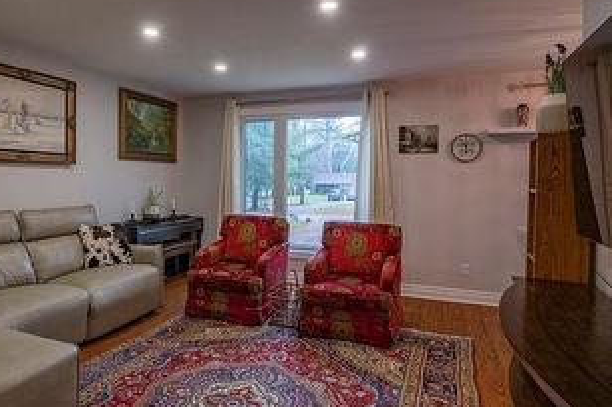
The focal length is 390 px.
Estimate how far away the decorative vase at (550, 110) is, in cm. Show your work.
Edge pixels: (551, 93), (551, 133)
Real size ≈ 18.3 cm
Size in the image = 133 - 93 = 40 px
Distance = focal length · real size / size in the image = 390 · 18.3 / 40 = 178.4 cm
